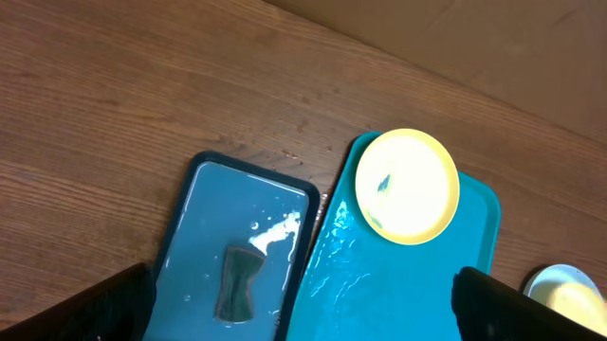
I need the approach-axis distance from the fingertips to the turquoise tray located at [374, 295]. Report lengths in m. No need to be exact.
Estimated 0.27 meters.
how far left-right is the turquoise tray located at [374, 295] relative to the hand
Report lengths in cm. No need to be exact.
Approximately 11 centimeters to the right.
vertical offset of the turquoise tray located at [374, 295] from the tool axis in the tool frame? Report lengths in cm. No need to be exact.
You'd move 31 centimeters down.
